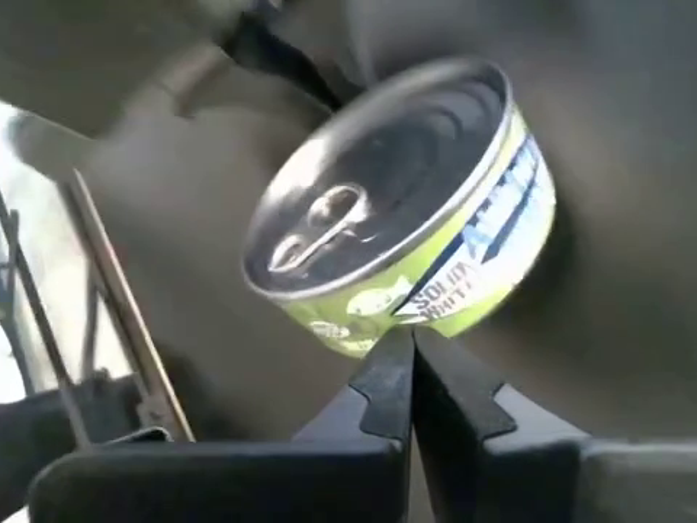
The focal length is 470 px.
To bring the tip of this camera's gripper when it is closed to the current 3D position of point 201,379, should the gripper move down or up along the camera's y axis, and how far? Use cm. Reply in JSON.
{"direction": "down", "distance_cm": 4.2}

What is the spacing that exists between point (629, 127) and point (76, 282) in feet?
1.02

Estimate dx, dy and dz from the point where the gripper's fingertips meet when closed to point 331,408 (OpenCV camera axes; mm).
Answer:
(-17, 2, -42)

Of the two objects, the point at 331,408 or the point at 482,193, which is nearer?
the point at 331,408

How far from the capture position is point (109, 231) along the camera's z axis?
0.950ft

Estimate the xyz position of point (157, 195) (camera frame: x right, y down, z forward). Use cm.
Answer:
(-10.6, -3.7, 26.7)

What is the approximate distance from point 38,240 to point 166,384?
0.510ft

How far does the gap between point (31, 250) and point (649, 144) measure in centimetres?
37.0

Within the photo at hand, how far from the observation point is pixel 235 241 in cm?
23.6

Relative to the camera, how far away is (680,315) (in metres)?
0.14

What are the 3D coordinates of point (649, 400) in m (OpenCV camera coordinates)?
(0.096, 0.044, 0.146)

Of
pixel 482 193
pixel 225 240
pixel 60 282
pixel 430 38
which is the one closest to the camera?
pixel 482 193

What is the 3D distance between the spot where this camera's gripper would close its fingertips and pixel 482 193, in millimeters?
39

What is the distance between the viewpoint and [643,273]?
14.7 centimetres

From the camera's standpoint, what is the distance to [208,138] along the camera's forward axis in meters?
0.25

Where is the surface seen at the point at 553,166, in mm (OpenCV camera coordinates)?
(72, -33, 162)

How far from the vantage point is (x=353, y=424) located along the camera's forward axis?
0.06 meters

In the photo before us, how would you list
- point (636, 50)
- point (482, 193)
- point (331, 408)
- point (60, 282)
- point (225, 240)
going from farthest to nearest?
point (60, 282) > point (225, 240) > point (636, 50) > point (482, 193) > point (331, 408)

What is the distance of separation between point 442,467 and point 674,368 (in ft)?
0.36

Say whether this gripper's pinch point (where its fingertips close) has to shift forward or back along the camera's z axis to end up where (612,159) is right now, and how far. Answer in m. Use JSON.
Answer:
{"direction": "forward", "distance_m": 0.044}

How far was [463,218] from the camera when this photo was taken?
110 mm

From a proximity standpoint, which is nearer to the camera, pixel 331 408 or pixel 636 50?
pixel 331 408

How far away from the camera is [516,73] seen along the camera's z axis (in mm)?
169

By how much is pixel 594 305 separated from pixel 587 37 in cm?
9.1

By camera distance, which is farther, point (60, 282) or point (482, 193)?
point (60, 282)

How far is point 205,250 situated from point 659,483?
23.5 centimetres

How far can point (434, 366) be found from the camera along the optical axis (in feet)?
0.26
